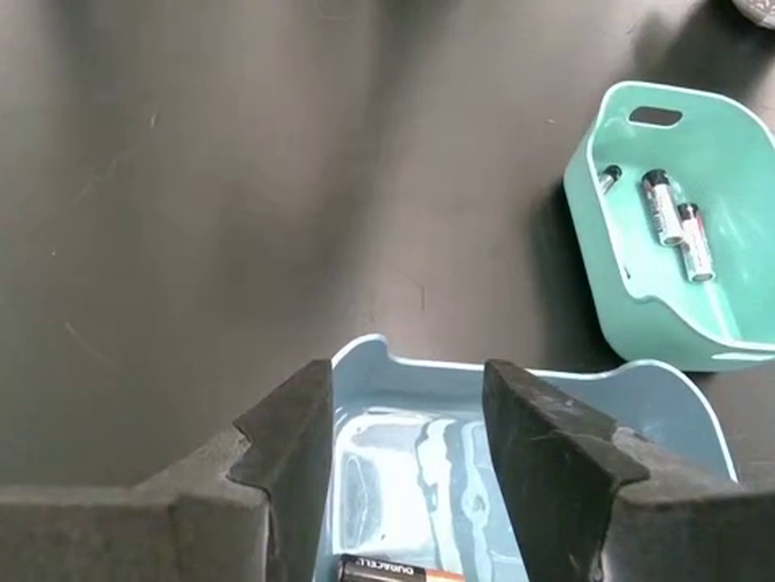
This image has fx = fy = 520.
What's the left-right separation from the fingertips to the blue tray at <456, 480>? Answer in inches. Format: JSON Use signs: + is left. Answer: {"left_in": -1.3}
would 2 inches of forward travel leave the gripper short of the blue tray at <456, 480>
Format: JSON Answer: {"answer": true}
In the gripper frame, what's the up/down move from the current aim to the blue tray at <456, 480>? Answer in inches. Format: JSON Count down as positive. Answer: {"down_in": 3.7}
